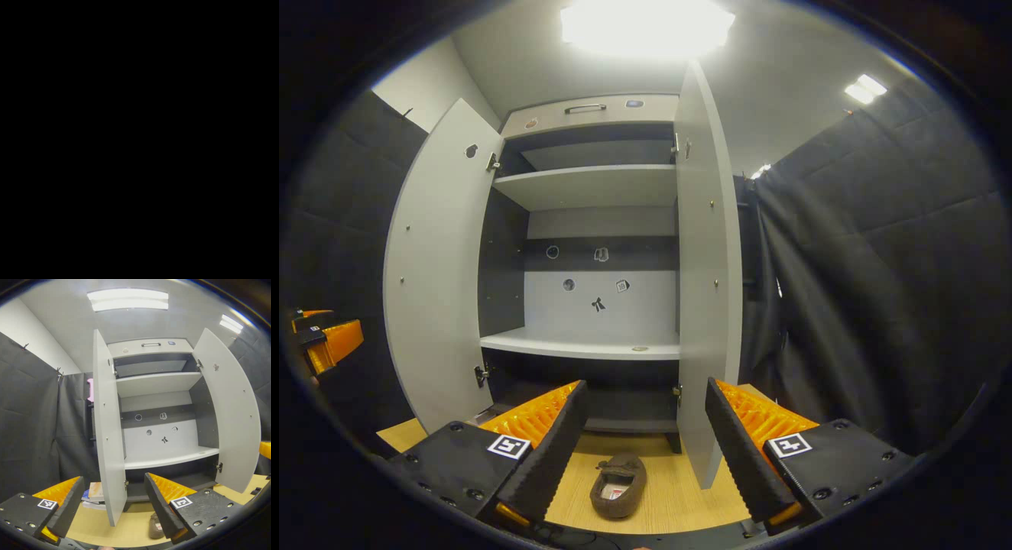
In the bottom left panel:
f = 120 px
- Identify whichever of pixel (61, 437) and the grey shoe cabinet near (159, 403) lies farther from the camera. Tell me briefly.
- My answer is pixel (61, 437).
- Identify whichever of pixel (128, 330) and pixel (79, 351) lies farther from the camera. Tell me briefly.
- My answer is pixel (79, 351).
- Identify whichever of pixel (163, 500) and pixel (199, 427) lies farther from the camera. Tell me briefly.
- My answer is pixel (199, 427).
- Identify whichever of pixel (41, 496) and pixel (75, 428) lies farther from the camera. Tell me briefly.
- My answer is pixel (75, 428).
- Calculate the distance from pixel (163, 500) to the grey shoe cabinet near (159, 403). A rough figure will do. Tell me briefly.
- Close to 78 cm.
